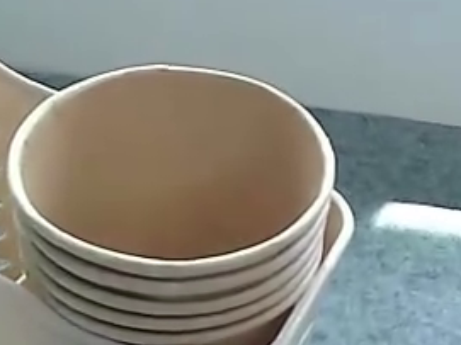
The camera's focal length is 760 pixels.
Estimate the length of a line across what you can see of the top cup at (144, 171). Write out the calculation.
True span ≈ 7.1 cm
Edge pixels: (7, 171), (334, 171)
Apparent span = 334 − 7 = 327 px
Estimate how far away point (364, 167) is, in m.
0.49
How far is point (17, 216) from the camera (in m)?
0.17
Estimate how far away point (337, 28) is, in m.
0.50
